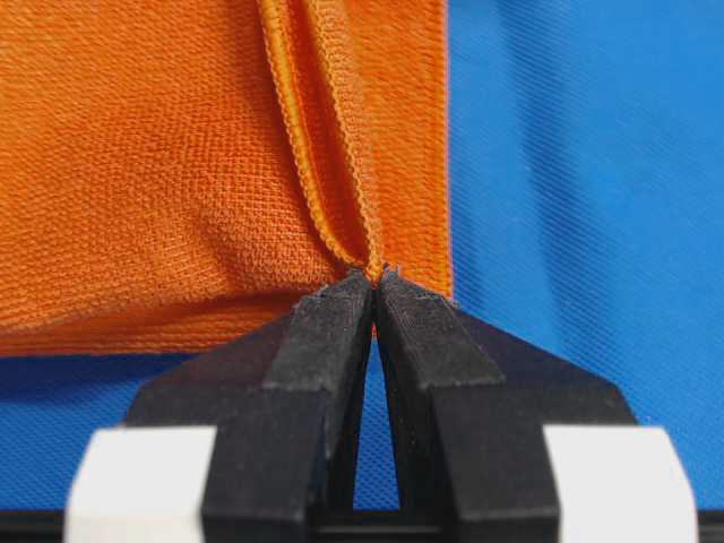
How far does the spot at column 527, row 186 lie from the point of view of this shot? around 18.2 centimeters
How far does the camera sit from the spot at column 542, row 125? around 18.4 centimeters
What's the camera's distance to the spot at column 166, row 209? around 17.2 centimeters
i need the depth for the spot at column 718, row 71 around 18.7 centimeters
What's the as-the-crow-flies distance from the spot at column 166, row 209 to the spot at column 542, row 125? around 9.7 centimeters
Tell me how far it is between the spot at column 503, row 196 and the spot at column 718, row 71. around 6.7 centimeters
Where along the depth axis is the spot at column 28, row 473, counting from the camera? around 16.7 centimeters
